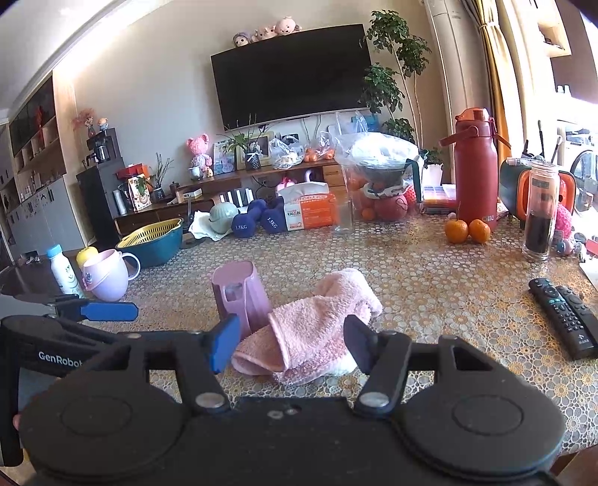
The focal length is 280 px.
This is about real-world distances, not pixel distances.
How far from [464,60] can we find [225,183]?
1.979m

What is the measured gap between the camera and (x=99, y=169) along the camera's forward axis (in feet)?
6.980

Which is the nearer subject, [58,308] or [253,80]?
[58,308]

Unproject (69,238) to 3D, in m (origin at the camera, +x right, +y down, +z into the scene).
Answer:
(-2.746, -0.201, 2.595)

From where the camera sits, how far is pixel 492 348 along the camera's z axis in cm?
25.1

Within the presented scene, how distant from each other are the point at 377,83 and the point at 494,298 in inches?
65.58

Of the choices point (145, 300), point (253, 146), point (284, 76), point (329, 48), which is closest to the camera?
point (145, 300)

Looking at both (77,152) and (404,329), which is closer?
(404,329)

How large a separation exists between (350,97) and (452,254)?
1.712 m

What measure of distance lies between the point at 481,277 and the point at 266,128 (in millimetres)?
2030

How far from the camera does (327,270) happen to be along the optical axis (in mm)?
495

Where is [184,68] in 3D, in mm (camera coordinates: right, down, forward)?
(-958, -1632, 1897)

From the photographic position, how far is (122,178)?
7.652 ft

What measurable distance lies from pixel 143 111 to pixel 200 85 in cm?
68.3

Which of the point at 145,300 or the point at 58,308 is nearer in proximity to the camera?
the point at 58,308

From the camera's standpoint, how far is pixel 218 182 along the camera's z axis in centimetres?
207.4

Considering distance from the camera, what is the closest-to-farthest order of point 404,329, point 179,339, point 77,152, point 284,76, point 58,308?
point 179,339, point 58,308, point 404,329, point 284,76, point 77,152

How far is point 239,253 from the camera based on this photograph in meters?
0.629

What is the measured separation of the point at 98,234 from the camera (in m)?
2.487

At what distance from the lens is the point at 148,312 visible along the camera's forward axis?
46.1 cm

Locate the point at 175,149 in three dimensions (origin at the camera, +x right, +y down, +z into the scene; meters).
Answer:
(-1.080, -0.963, 2.267)

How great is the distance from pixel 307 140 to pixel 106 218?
2.093 meters

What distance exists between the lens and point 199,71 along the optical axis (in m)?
1.900
